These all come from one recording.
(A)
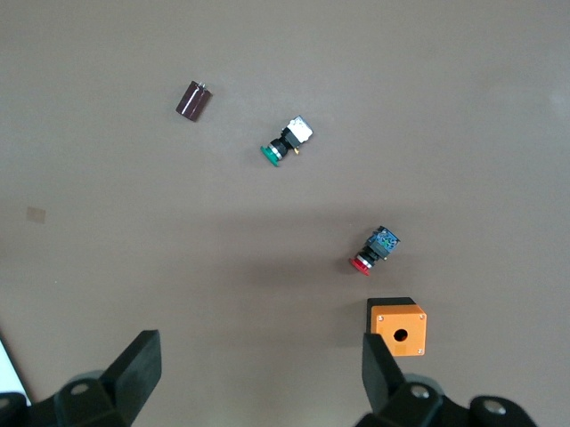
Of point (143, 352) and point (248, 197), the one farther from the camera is point (248, 197).
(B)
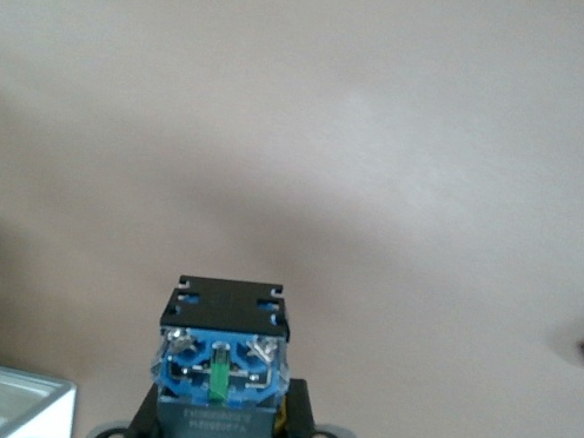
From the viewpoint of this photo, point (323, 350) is 39.5cm away.
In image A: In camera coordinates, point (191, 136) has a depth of 53.5cm.
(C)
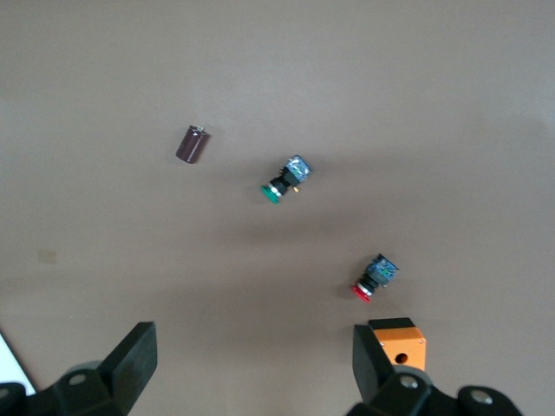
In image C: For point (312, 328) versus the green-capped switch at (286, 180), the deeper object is point (312, 328).
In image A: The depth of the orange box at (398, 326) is 52.5cm.
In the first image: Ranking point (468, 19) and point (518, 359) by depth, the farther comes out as point (518, 359).
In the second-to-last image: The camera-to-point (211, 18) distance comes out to 38.0cm.
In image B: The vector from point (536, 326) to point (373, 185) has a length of 17.4cm.
